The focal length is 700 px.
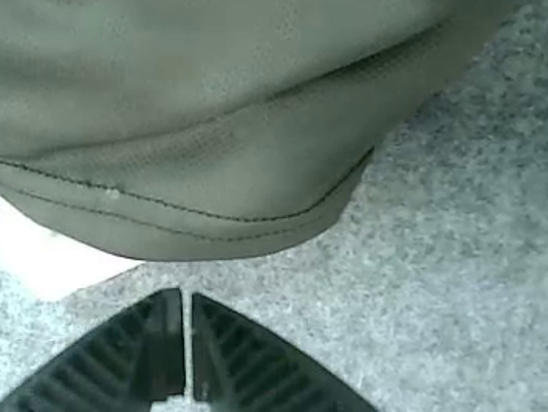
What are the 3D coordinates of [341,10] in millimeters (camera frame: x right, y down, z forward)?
(14, -40, 143)

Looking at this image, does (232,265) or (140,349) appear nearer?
(140,349)

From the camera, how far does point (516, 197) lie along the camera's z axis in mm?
184

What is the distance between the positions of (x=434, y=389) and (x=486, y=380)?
1.4cm

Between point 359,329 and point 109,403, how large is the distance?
0.352 feet

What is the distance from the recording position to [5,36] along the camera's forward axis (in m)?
0.148

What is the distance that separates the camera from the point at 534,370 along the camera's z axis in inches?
7.49

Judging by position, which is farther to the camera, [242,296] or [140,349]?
[242,296]

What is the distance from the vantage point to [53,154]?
171 millimetres

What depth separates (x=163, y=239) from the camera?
17.4cm

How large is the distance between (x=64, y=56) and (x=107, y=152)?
0.027m

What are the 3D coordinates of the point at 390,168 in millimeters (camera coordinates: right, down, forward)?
(30, -10, 186)

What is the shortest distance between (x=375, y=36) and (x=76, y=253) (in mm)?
97

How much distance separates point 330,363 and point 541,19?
103mm

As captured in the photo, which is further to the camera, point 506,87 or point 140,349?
point 506,87

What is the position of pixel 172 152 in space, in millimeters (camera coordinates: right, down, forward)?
(-24, -13, 166)

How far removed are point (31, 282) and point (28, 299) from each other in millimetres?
21

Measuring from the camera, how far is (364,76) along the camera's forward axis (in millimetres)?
155

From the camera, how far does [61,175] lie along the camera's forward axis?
0.174m

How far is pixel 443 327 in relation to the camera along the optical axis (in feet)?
0.628

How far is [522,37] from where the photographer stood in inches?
6.98
